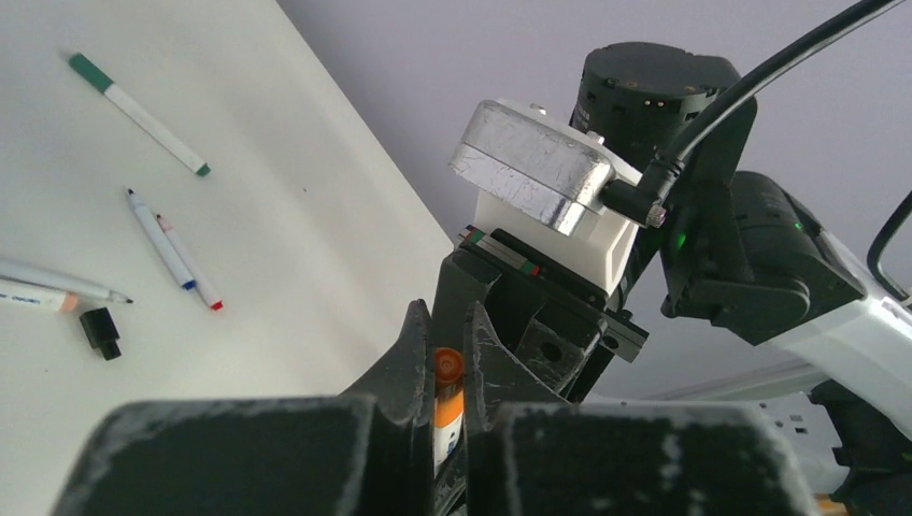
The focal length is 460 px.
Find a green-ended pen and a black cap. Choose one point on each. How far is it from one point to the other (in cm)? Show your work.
Green-ended pen: at (84, 67), depth: about 34.9 cm
Black cap: at (102, 335), depth: about 28.9 cm
Gap in the image plane: about 20.5 cm
Depth gap = 34.9 - 28.9 = 6.0 cm
Distance = sqrt(gap in the image plane^2 + depth gap^2) = sqrt(20.5^2 + 6.0^2) = 21.4 cm
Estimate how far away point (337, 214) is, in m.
0.50
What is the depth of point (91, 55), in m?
0.36
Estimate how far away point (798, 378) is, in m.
0.61
